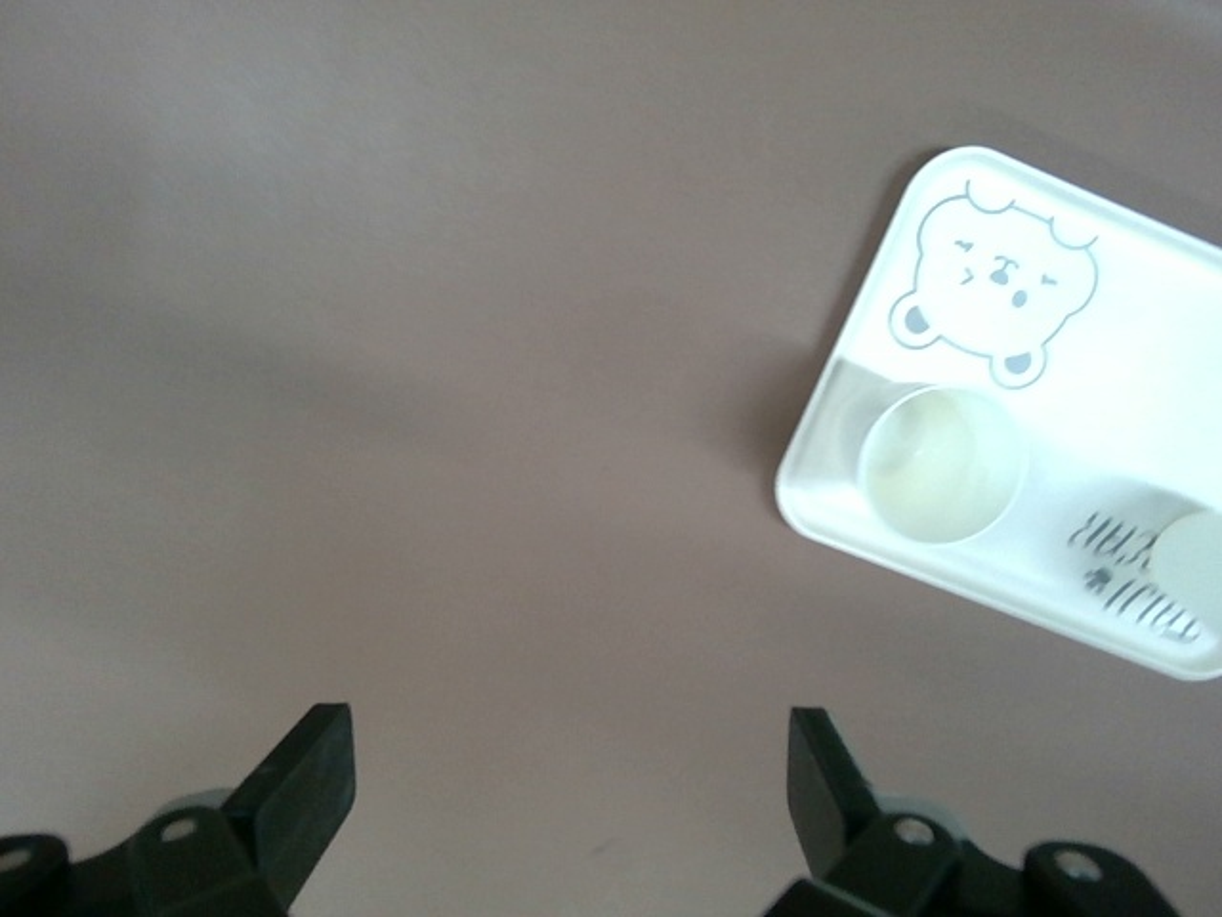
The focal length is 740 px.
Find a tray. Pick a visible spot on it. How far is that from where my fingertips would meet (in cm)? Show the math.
Where the fingertips would meet: at (570, 746), depth ≈ 16.4 cm
Tray: at (1146, 365), depth ≈ 40.5 cm
Forward = object depth − fingertip depth = 40.5 − 16.4 = 24.1 cm
Right of the fingertips ≈ 30.3 cm
Down from the fingertips ≈ -11.8 cm
Total distance = √(forward² + right² + down²) = √(24.1² + 30.3² + (-11.8)²) = 40.5 cm
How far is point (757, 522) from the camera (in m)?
0.43
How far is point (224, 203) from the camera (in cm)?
39.1
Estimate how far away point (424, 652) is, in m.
0.45
